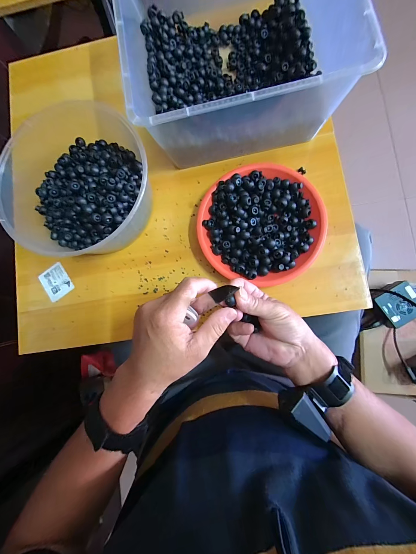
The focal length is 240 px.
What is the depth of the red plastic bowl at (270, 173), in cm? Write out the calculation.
Opposite edges: (196, 225), (327, 225)
Actual span ≈ 21.0 cm
Apparent span = 327 - 196 = 131 px
Distance = focal length * actual span / apparent span = 240 * 21.0 / 131 = 38.5 cm
